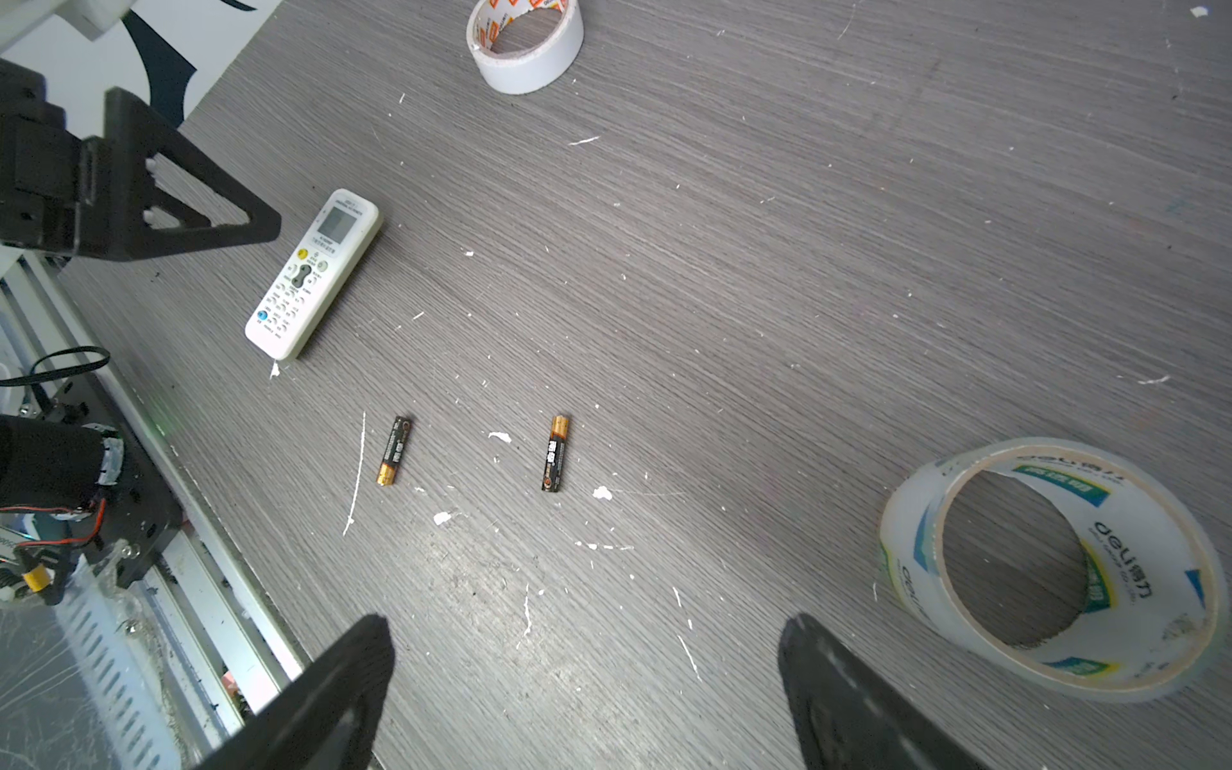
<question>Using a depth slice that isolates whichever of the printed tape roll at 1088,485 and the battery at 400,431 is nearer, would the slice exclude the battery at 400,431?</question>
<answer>Yes</answer>
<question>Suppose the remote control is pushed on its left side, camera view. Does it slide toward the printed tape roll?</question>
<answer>Yes</answer>
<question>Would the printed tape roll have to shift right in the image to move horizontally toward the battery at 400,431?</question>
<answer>No</answer>
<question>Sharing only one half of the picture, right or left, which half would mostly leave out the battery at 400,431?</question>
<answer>Right</answer>
